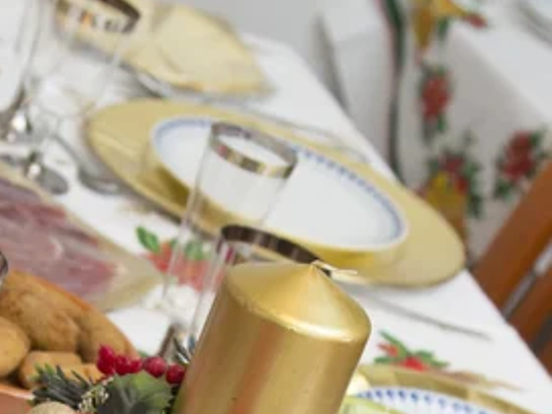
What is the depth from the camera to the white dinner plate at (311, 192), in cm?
233.1
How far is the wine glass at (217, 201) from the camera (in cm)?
187.1
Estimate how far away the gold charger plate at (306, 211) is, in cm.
228.9
